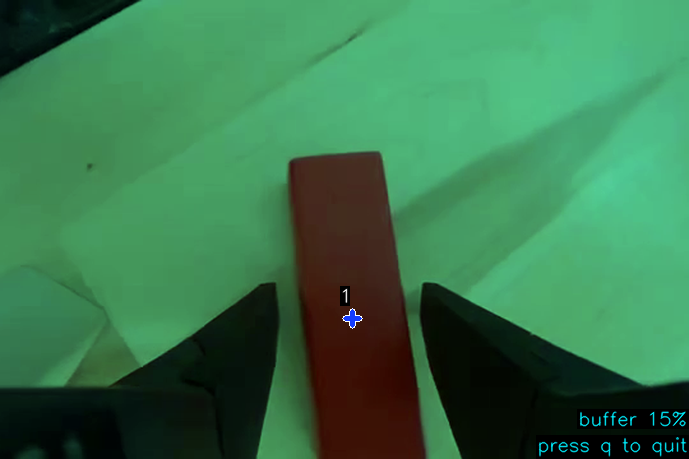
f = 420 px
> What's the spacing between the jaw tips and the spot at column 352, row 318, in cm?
about 1.5 centimeters
